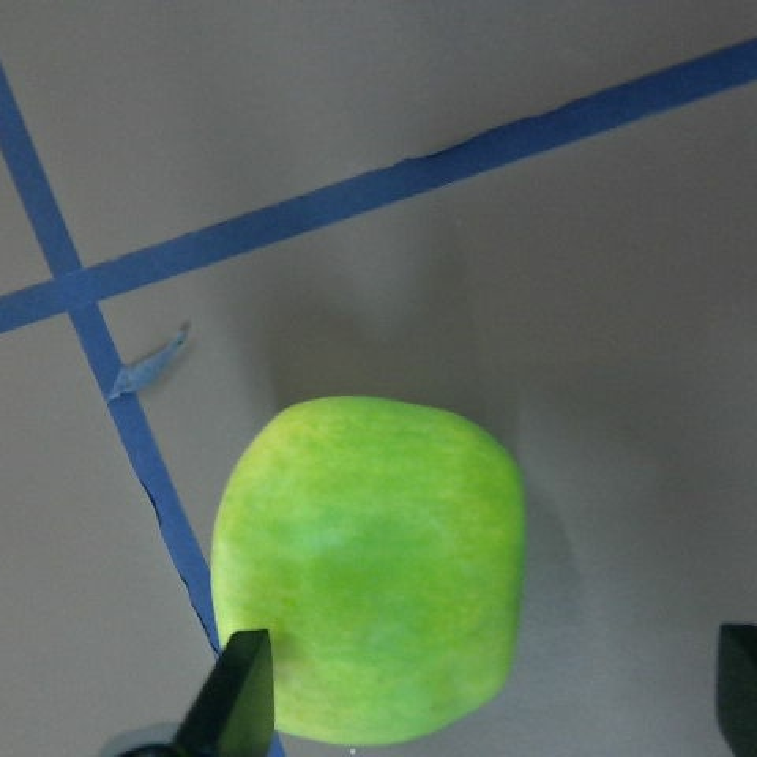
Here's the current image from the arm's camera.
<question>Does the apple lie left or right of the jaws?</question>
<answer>left</answer>
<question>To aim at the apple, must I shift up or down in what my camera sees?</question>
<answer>up</answer>
